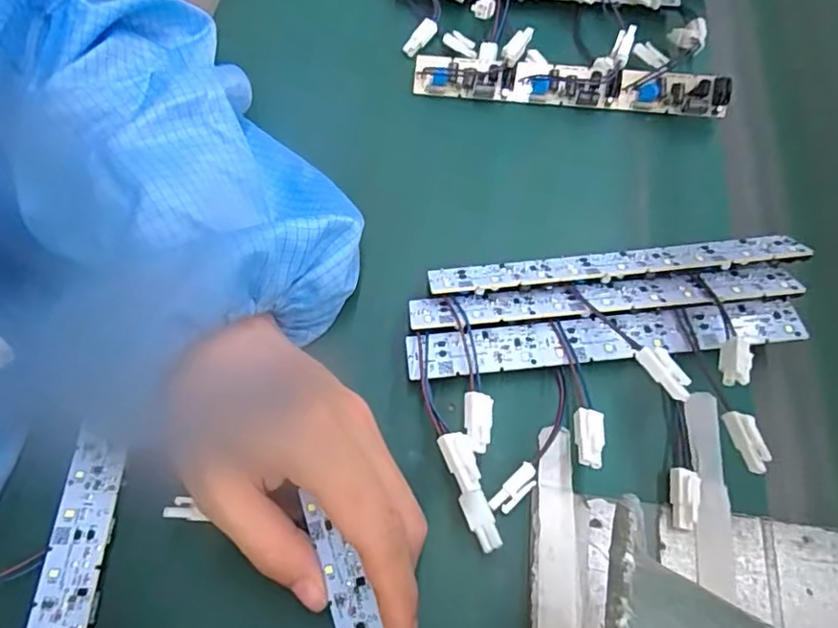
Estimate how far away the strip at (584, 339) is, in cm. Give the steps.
Opposite edges: (407, 358), (801, 319)
Real size ≈ 19.4 cm
Apparent size = √((801 − 407)² + (358 − 319)²) = 396 px
Focal length ≈ 570 px
Depth = focal length × real size ÷ apparent size = 570 × 19.4 ÷ 396 = 27.9 cm
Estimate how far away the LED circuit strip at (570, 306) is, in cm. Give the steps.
Opposite edges: (409, 316), (796, 279)
Real size ≈ 19.5 cm
Apparent size = √((796 − 409)² + (316 − 279)²) = 389 px
Depth = focal length × real size ÷ apparent size = 570 × 19.5 ÷ 389 = 28.6 cm
